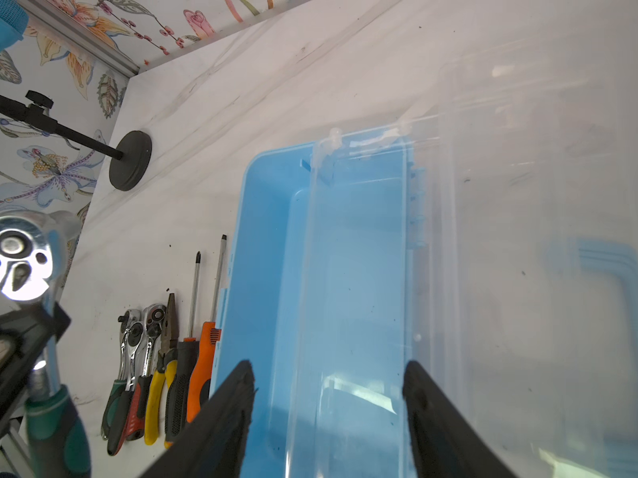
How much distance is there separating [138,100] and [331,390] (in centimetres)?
65.3

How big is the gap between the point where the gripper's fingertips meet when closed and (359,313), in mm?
150

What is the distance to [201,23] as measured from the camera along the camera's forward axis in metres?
0.50

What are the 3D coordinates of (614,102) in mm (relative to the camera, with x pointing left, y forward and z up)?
(-212, 182, 92)

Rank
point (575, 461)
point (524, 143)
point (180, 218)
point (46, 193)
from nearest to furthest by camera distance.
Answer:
1. point (575, 461)
2. point (524, 143)
3. point (180, 218)
4. point (46, 193)

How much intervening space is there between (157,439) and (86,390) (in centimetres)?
19.6

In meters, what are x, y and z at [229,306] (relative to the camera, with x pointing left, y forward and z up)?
(0.074, 0.229, -0.052)

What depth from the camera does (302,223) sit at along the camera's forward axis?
0.953ft

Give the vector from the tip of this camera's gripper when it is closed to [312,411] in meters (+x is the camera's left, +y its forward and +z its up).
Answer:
(0.007, 0.152, -0.099)

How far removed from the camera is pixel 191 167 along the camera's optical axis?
1.396 feet

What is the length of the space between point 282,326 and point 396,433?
0.13m

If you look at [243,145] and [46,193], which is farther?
[46,193]

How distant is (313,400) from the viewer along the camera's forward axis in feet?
0.82

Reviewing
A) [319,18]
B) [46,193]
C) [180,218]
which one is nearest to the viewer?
[319,18]

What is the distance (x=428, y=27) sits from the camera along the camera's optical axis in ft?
0.88

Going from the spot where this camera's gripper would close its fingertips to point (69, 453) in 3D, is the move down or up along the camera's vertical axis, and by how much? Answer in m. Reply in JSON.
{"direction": "down", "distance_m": 0.061}

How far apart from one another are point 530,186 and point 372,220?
125 mm

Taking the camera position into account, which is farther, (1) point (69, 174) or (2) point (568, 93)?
(1) point (69, 174)

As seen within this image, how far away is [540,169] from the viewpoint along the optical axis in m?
0.20

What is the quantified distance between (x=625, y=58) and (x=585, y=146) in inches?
2.64

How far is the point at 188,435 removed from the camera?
6.6 cm

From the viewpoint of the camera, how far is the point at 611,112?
182 millimetres

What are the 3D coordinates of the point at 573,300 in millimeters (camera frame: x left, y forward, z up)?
(-169, 176, -38)

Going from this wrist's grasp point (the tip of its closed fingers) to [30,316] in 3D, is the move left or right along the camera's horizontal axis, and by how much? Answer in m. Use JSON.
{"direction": "left", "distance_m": 0.141}

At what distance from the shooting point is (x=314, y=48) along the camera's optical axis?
343mm

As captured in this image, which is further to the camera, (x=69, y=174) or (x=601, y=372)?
(x=69, y=174)

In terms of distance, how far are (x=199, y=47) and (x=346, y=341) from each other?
60.6 cm
